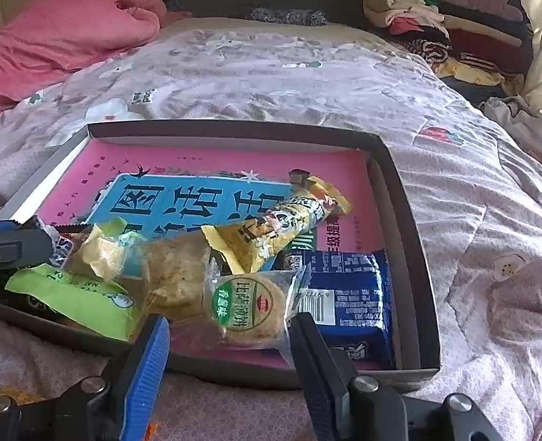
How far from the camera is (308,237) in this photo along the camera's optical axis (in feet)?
0.74

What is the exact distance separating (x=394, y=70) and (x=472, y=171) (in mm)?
519

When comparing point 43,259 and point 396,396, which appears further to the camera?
point 43,259

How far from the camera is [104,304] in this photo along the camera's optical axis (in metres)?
0.15

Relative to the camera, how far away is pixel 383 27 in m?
1.39

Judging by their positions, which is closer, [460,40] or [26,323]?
[26,323]

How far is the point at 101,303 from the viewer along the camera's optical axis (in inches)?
5.87

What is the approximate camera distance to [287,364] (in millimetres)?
146

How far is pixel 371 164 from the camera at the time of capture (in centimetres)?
28.1

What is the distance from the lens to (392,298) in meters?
0.18

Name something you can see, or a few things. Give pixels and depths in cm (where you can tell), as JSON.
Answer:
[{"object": "long yellow packet", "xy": [279, 221], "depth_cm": 19.0}, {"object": "blue packet", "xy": [348, 296], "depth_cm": 16.0}, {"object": "clear wrapper", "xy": [244, 306]}]

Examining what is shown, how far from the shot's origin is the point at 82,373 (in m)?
0.14

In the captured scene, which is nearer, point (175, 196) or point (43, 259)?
point (43, 259)

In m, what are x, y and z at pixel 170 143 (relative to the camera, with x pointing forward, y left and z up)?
(0.314, 0.099, 0.078)

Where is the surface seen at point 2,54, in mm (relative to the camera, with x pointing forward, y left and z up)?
(463, 564, 378)

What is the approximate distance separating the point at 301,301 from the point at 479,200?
0.737 feet

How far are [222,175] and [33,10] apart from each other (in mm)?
710

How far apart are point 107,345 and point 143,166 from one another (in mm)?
196
